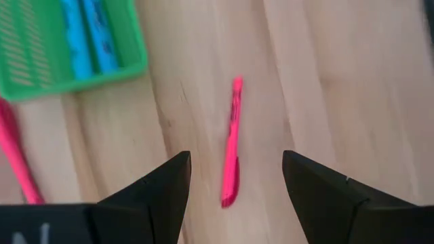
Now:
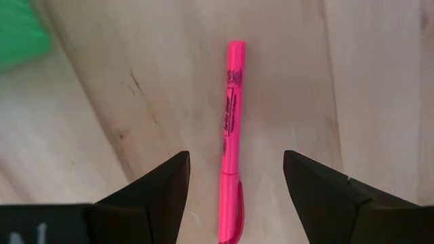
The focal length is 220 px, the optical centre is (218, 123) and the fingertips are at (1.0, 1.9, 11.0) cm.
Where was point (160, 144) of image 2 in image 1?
[192, 132]
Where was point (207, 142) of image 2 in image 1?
[219, 129]
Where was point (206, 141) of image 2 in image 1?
[219, 129]
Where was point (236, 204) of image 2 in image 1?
[234, 175]
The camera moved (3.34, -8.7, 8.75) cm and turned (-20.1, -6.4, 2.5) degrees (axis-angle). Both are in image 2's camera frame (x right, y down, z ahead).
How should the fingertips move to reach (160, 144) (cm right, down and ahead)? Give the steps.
Same point in image 1: (192, 132)
Lens distortion: small
With the camera's turn undone = (192, 132) rotated by (20.1, 6.4, -2.5) degrees = (215, 53)
Parallax in y = 53 − 144 = -91 px
Pixels from centre = 53 − 123 = -70 px
Depth = (focal length × move down − pixels from centre × move ahead) ÷ parallax = (220 × (-8.7) − (-70) × 8.75) ÷ (-91) = (-1914 − (-612.5)) ÷ (-91) = -1301.5 ÷ (-91) = 14.3 cm
Right of the camera = (x − centre x) × depth ÷ focal length = (160 − 218) × 14.3 ÷ 220 = -3.8 cm
Down from the camera = (y − centre y) × depth ÷ focal length = (144 − 123) × 14.3 ÷ 220 = 1.4 cm
From the fingertips = (right, down, depth) − fingertips = (-3.8, 1.4, 14.3) − (1.0, 1.9, 11.0) = (-4.8, -0.5, 3.3) cm
Would the fingertips close on that exact spot? no
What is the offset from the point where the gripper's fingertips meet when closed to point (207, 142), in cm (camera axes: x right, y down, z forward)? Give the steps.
Same point in image 1: (219, 129)
Lens distortion: small
With the camera's turn undone = (219, 129) rotated by (20.1, 6.4, -2.5) degrees = (243, 48)
Parallax in y = 48 − 142 = -94 px
Pixels from centre = 48 − 123 = -75 px
Depth = (focal length × move down − pixels from centre × move ahead) ÷ parallax = (220 × (-8.7) − (-75) × 8.75) ÷ (-94) = (-1914 − (-656.25)) ÷ (-94) = -1257.75 ÷ (-94) = 13.4 cm
Right of the camera = (x − centre x) × depth ÷ focal length = (207 − 218) × 13.4 ÷ 220 = -0.7 cm
Down from the camera = (y − centre y) × depth ÷ focal length = (142 − 123) × 13.4 ÷ 220 = 1.2 cm
From the fingertips = (right, down, depth) − fingertips = (-0.7, 1.2, 13.4) − (1.0, 1.9, 11.0) = (-1.7, -0.7, 2.4) cm
Would the fingertips close on that exact spot? no
